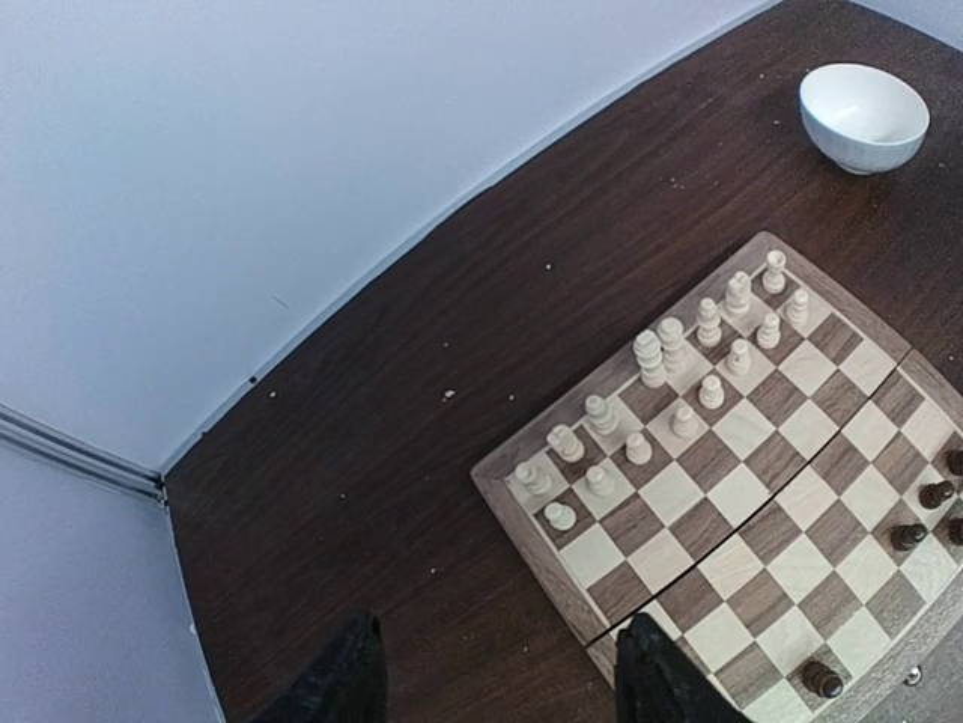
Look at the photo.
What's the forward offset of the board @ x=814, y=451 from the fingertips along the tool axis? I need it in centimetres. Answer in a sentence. The fingertips would come level with the board @ x=814, y=451 after a forward move of 16.1 centimetres.
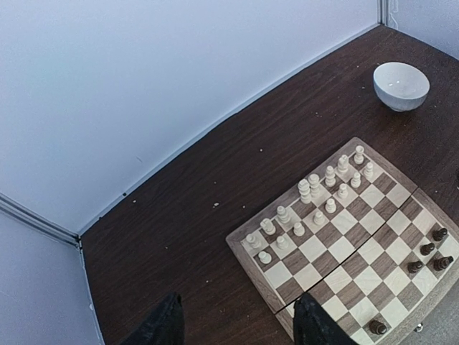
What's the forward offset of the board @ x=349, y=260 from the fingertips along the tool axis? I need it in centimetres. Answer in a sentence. The fingertips would come level with the board @ x=349, y=260 after a forward move of 16.2 centimetres.
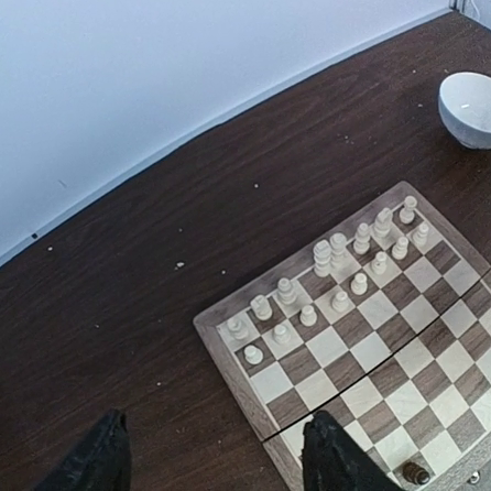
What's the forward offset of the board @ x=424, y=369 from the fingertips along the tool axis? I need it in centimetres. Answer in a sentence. The fingertips would come level with the board @ x=424, y=369 after a forward move of 15.1 centimetres.
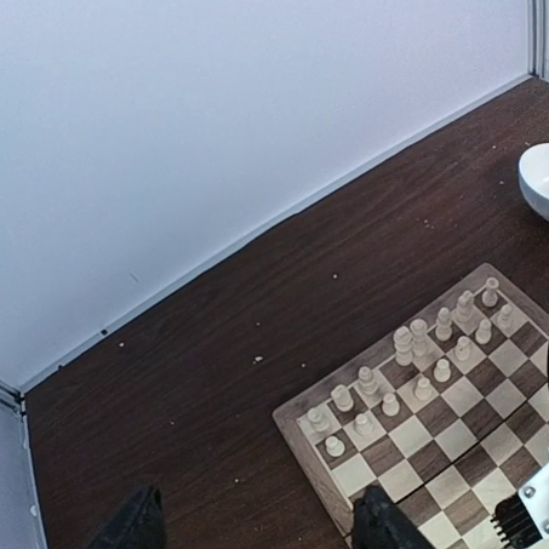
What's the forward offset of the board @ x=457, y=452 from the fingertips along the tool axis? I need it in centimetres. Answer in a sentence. The fingertips would come level with the board @ x=457, y=452 after a forward move of 16.3 centimetres.
